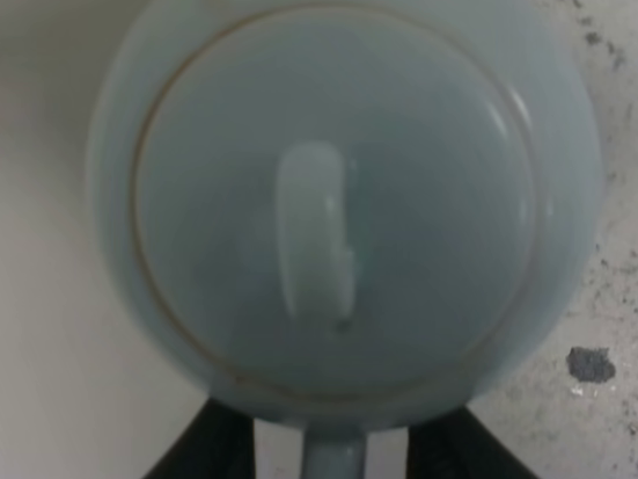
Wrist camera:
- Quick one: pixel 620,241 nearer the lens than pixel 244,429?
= No.
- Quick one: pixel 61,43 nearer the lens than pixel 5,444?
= Yes.
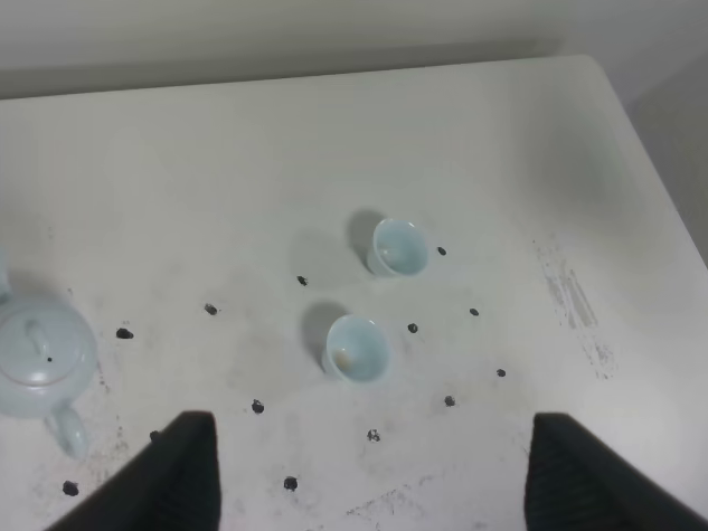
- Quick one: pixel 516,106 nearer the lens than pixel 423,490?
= No.
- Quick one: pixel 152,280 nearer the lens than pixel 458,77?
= Yes.
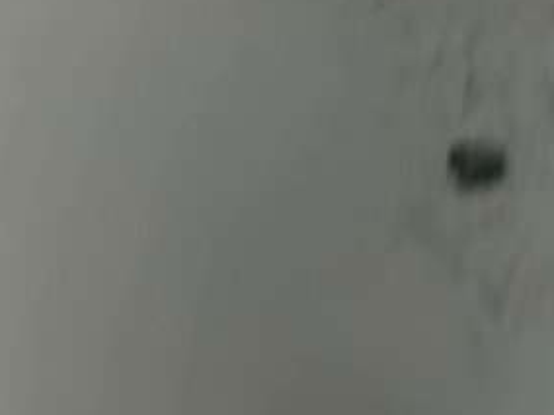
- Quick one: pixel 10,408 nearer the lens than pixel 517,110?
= No.
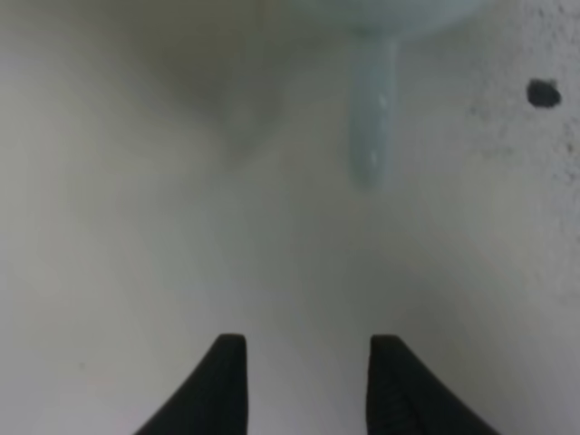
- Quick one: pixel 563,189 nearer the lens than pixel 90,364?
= Yes.
